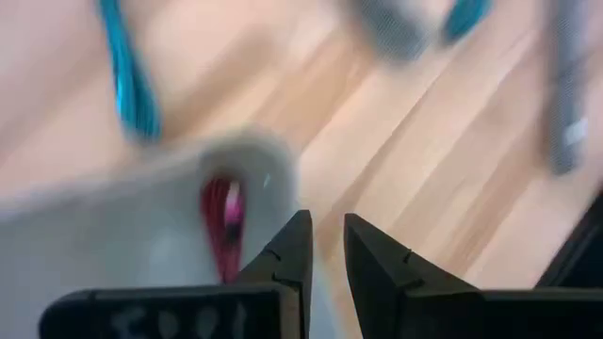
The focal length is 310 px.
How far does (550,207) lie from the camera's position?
267 mm

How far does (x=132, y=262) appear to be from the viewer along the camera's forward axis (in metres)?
0.202

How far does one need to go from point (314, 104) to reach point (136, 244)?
0.514ft

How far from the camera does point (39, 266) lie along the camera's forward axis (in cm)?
19.1

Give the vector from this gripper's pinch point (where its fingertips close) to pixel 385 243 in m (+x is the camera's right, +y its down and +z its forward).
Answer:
(0.011, 0.000, -0.030)

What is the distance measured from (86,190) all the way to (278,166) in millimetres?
127

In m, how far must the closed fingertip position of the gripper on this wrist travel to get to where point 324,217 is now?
0.119

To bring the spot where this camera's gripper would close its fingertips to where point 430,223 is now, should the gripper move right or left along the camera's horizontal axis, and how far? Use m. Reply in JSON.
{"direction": "right", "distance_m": 0.091}

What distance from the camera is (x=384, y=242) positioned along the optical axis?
0.080 metres

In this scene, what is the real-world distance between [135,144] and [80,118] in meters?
0.037

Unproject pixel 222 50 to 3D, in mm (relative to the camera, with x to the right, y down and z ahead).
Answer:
(-57, -86, 214)

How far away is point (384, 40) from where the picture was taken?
237 mm

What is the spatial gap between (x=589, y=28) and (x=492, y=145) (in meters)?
0.149

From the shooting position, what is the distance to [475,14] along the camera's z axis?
23.4 centimetres

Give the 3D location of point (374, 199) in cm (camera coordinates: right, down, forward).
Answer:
(5.4, 2.1, 23.6)

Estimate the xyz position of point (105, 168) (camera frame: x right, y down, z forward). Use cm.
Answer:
(-13.1, -0.3, 19.9)

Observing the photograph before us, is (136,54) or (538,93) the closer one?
(136,54)

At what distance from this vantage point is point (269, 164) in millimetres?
220

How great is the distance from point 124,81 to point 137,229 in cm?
9.6

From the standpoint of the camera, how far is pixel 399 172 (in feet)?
0.787

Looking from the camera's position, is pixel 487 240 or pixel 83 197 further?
pixel 487 240

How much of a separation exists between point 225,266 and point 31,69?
17.7 cm

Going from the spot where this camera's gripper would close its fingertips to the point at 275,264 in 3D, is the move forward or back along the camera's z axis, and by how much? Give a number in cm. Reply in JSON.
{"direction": "back", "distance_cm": 4.1}

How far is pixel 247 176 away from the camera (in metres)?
0.217
